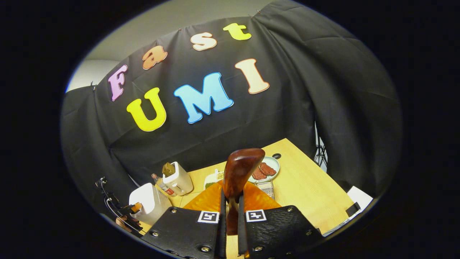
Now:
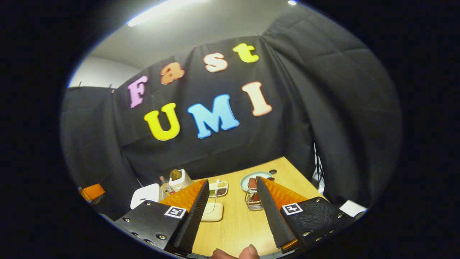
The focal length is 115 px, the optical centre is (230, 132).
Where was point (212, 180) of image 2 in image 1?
[210, 170]
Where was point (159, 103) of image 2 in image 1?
[141, 90]
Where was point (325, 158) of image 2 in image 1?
[329, 139]
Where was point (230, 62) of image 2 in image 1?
[219, 40]
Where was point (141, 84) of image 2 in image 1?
[121, 74]
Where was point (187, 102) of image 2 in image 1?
[172, 85]
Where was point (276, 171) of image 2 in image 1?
[280, 155]
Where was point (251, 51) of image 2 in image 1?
[242, 29]
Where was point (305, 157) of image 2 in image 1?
[307, 138]
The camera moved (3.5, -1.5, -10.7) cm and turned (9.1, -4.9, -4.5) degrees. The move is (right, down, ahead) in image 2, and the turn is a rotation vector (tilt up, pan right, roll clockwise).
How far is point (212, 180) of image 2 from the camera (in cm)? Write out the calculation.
Match in image 1: (210, 170)
Lens distortion: too large to triangulate
Depth ≈ 82.8 cm
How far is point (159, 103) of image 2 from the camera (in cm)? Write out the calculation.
Match in image 1: (141, 90)
Lens distortion: too large to triangulate
Depth ≈ 83.8 cm
